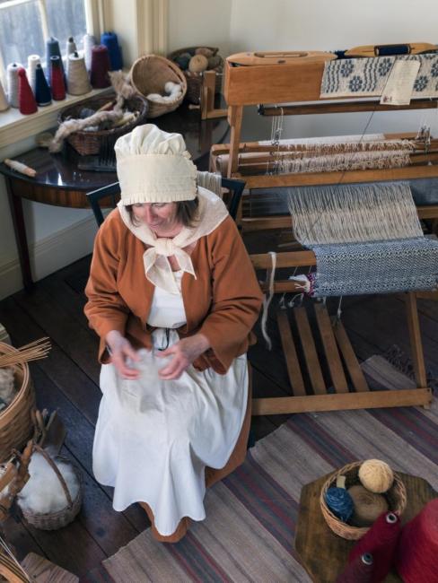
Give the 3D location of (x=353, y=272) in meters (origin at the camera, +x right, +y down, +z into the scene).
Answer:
(0.46, -0.07, 2.09)

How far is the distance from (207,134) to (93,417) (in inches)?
51.7

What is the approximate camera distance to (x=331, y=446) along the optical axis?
93.7 inches

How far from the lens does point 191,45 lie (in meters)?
2.98

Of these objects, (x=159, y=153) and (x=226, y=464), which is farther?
(x=226, y=464)

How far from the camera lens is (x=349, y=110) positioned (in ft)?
6.83

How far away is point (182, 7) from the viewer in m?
2.83

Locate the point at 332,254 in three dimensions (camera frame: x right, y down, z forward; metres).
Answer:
(0.38, -0.13, 2.07)

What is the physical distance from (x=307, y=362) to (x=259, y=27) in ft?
5.51

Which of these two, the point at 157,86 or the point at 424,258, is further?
the point at 157,86

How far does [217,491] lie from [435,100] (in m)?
1.56

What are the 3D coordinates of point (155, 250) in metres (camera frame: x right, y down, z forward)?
(-0.19, -0.12, 1.80)

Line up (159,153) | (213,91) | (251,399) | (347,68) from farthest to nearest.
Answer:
(213,91), (251,399), (347,68), (159,153)

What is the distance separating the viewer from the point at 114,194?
2094 mm

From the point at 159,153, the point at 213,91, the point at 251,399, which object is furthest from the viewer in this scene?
the point at 213,91

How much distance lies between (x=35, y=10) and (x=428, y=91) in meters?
1.60

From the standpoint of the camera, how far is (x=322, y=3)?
2.78 m

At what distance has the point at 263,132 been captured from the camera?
3365 mm

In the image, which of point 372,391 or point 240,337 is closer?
point 240,337

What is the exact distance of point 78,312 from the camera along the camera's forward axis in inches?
113

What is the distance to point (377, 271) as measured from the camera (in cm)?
210

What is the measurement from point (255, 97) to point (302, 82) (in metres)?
0.15

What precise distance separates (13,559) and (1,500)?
0.17 metres
